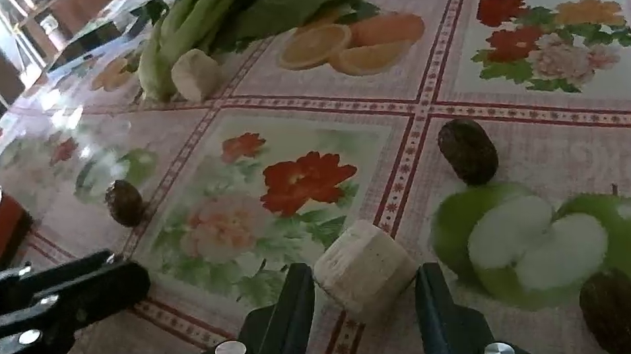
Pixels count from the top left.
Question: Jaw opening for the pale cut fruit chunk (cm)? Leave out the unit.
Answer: 2.6

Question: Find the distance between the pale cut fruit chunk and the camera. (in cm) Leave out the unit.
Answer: 11.1

